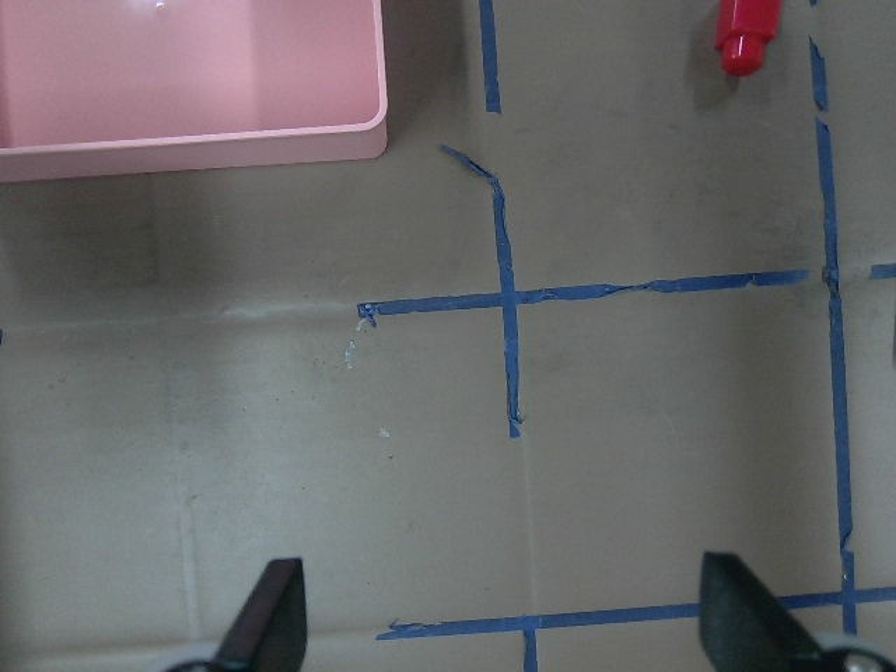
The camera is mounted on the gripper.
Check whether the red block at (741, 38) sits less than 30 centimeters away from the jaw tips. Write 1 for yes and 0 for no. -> 0
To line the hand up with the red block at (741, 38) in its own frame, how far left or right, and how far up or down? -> 18.4 centimeters right; 22.8 centimeters up
